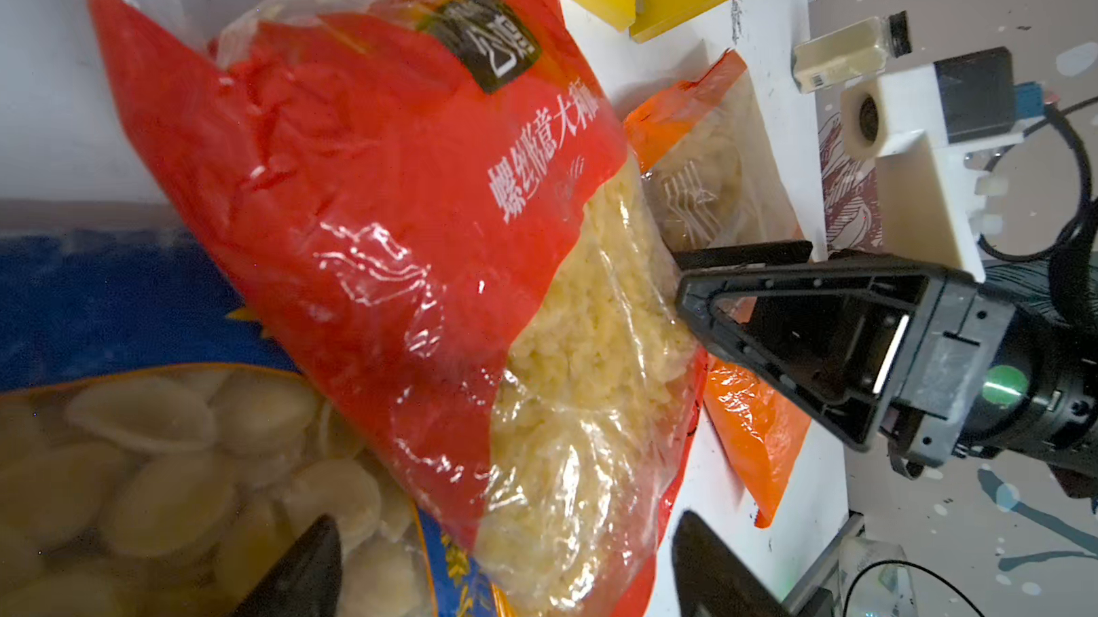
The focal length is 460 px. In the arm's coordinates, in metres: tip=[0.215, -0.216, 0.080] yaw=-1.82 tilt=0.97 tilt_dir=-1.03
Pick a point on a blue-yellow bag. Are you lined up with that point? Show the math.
Blue-yellow bag: at (31, 311)
Spot straight below the gripper: (452, 510)
Gap right in the image ≈ -0.074 m
Gap up in the image ≈ 0.042 m
Image right, in the arm's axes = (cos(yaw), sin(yaw)) = (cos(-1.82), sin(-1.82)) = (-0.247, -0.969)
Image up, in the arm's axes = (-sin(yaw), cos(yaw)) = (0.969, -0.247)
Move = gap right * image right + gap up * image up = -0.074 * (-0.247, -0.969) + 0.042 * (0.969, -0.247) = (0.059, 0.061) m
Target = tip + move = (0.215, -0.216) + (0.059, 0.061) = (0.274, -0.155) m
Distance to move = sqrt(0.059^2 + 0.061^2) = 0.085 m
Lined up (within 0.02 m)? 0.085 >= 0.02, so no
